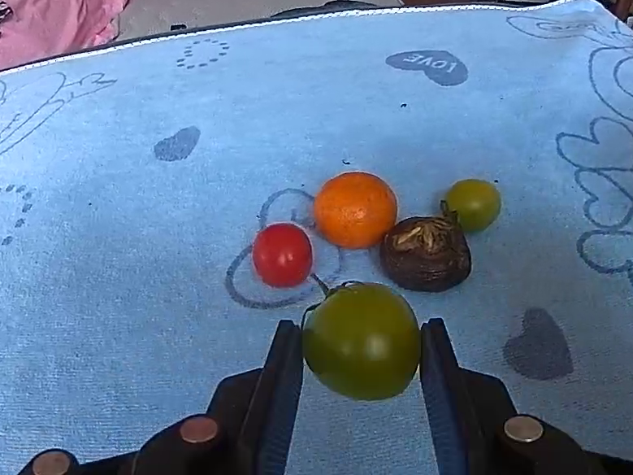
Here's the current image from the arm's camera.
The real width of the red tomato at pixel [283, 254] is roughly 2.8 centimeters.
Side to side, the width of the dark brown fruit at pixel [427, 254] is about 4.1 centimeters.
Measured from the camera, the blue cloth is 23.3 centimeters away.
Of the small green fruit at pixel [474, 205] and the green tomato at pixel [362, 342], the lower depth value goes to the green tomato.
